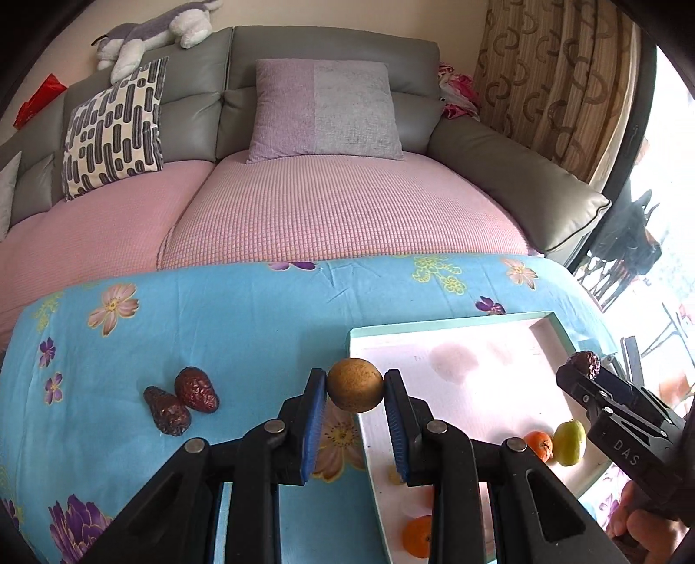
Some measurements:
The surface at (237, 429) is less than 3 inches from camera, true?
no
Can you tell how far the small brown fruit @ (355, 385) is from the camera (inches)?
4.3
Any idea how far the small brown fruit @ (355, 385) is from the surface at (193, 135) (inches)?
34.4
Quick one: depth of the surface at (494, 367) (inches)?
10.2
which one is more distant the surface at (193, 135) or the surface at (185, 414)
surface at (193, 135)
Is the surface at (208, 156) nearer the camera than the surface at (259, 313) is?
no
